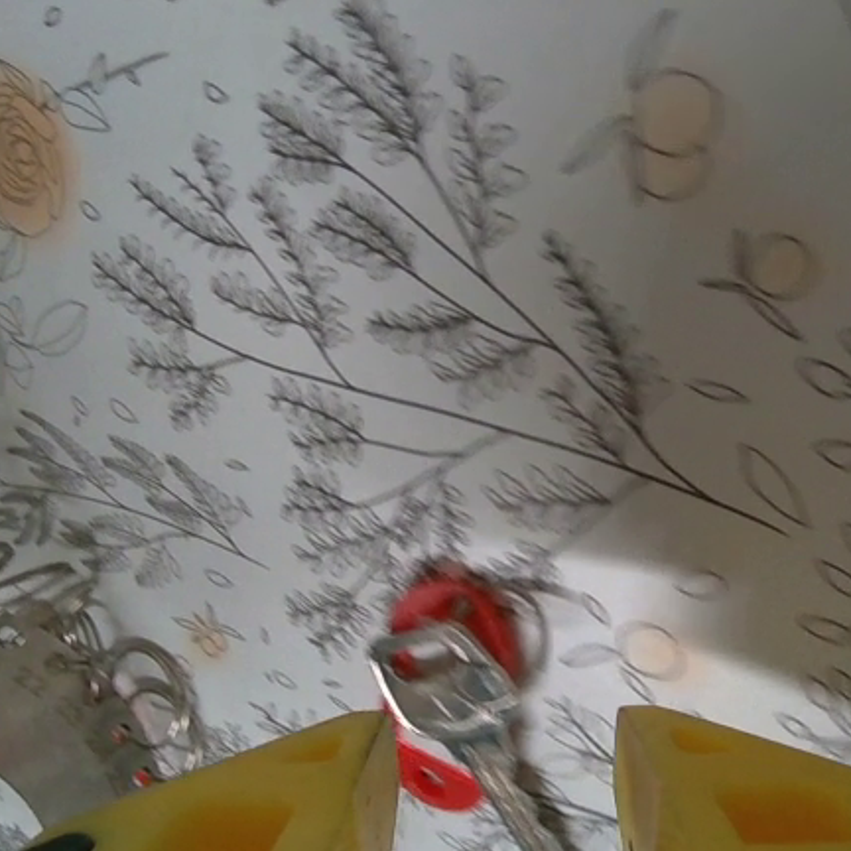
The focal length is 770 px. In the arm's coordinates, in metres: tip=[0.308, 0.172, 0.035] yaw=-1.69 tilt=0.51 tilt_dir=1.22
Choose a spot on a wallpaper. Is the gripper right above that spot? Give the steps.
Wallpaper: pixel (684, 306)
Where the gripper would land: (582, 642)
Error right in the picture ≈ 0.013 m
Error up in the picture ≈ 0.050 m
Picture right, in the arm's axes = (cos(yaw), sin(yaw)) = (cos(-1.69), sin(-1.69)) = (-0.119, -0.993)
Picture up, in the arm's axes = (-sin(yaw), cos(yaw)) = (0.993, -0.119)
Move = error right × picture right + error up × picture up = 0.013 × (-0.119, -0.993) + 0.050 × (0.993, -0.119) = (0.048, -0.019) m
Target = tip + move = (0.308, 0.172) + (0.048, -0.019) = (0.356, 0.153) m
Distance to move = √(0.048² + (-0.019)²) = 0.052 m
Lined up (within 0.02 m)? 0.052 ≥ 0.02, so no
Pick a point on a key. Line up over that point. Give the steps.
Key: pixel (461, 704)
Where the gripper would land: (582, 642)
Error right in the picture ≈ -0.017 m
Error up in the picture ≈ -0.014 m
Picture right, in the arm's axes = (cos(yaw), sin(yaw)) = (cos(-1.69), sin(-1.69)) = (-0.119, -0.993)
Picture up, in the arm's axes = (-sin(yaw), cos(yaw)) = (0.993, -0.119)
Move = error right × picture right + error up × picture up = -0.017 × (-0.119, -0.993) + (-0.014) × (0.993, -0.119) = (-0.012, 0.019) m
Target = tip + move = (0.308, 0.172) + (-0.012, 0.019) = (0.296, 0.191) m
Distance to move = √((-0.012)² + 0.019²) = 0.022 m
Already lined up (within 0.02 m)? 0.022 ≥ 0.02, so no
